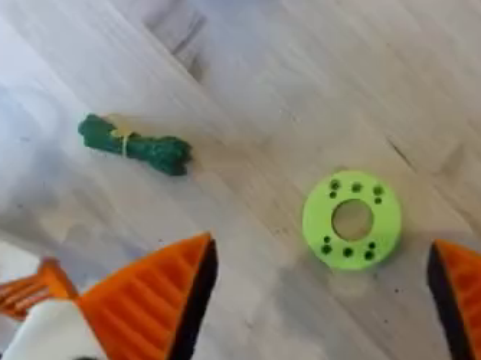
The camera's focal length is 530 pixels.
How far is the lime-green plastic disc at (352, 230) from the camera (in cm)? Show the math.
Actual size ~ 8.9 cm
Endpoints: (352, 170), (352, 270)
Size in the image = 270 - 170 = 100 px
Depth = focal length * actual size / size in the image = 530 * 8.9 / 100 = 47.2 cm
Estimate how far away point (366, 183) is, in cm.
47.2
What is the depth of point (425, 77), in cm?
49.0
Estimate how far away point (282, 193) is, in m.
0.496
